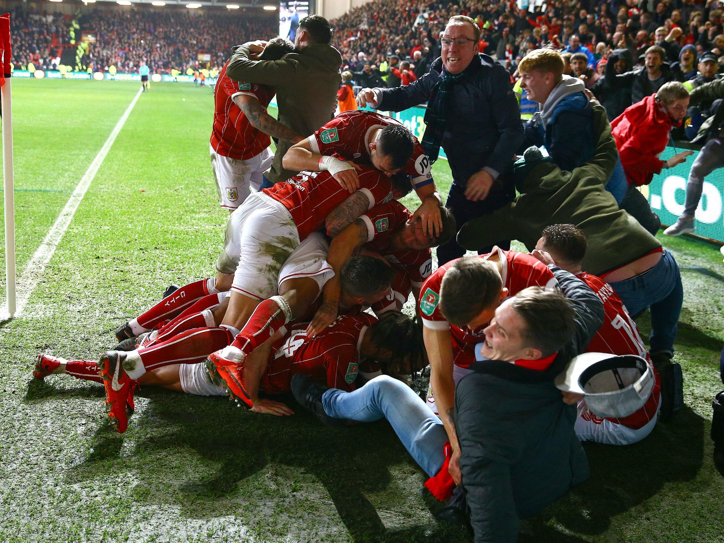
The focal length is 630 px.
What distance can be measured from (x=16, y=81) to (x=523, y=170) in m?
36.5

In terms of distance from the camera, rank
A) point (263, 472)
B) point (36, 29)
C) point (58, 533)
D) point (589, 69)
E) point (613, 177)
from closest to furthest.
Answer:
point (58, 533) → point (263, 472) → point (613, 177) → point (589, 69) → point (36, 29)

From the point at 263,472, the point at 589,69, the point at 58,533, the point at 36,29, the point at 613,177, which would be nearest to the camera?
the point at 58,533

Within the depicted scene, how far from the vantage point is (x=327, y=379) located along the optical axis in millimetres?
2921

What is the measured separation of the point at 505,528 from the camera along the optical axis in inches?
71.9

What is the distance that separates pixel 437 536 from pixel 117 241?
14.5 ft

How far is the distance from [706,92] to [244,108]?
16.9ft

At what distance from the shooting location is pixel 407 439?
2.40 m

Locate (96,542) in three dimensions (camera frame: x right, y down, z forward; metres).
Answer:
(-0.88, 0.90, 2.08)

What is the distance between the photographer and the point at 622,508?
7.83 ft

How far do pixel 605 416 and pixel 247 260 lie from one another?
72.7 inches

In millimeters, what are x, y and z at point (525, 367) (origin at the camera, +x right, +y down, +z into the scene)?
(499, 295, 1920)

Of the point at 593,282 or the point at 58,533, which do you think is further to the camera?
the point at 593,282

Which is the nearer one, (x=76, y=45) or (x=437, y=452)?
(x=437, y=452)

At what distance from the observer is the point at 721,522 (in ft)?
7.63

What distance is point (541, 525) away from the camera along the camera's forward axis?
2.28m

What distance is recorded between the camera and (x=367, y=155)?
3.45 m

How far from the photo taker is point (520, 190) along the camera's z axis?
3880 mm

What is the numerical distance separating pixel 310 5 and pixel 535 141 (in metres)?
38.8

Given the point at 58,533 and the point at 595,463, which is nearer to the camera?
the point at 58,533

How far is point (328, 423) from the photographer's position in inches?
109

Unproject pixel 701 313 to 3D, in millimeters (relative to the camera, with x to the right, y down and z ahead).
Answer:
(2446, 302, 4540)

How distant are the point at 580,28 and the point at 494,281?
1324 cm
